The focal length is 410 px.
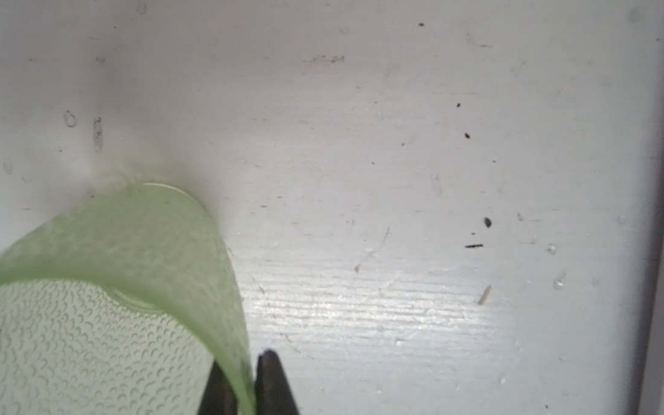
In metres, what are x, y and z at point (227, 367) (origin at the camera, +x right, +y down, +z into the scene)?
(-0.021, 0.028, 0.081)

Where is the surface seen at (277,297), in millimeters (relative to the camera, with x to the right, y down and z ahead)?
(-23, 31, 165)

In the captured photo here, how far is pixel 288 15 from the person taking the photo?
13.0cm

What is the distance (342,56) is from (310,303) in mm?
88

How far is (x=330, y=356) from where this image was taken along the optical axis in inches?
7.03

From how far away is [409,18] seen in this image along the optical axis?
138 mm

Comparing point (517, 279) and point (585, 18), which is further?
point (517, 279)

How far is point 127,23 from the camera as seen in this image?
119 millimetres

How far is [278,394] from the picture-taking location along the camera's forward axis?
84mm

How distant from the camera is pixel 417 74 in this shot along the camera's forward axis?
0.145 metres

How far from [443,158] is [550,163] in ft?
0.126

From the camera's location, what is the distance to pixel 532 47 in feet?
0.492

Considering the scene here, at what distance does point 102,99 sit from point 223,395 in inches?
3.88

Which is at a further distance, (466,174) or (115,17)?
(466,174)

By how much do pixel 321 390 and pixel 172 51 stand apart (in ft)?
0.454

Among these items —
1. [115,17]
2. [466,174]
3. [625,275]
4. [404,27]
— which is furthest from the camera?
[625,275]

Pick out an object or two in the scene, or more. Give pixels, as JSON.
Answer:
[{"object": "pebbled green tumbler", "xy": [67, 368]}]

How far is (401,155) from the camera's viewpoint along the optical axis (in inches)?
6.07
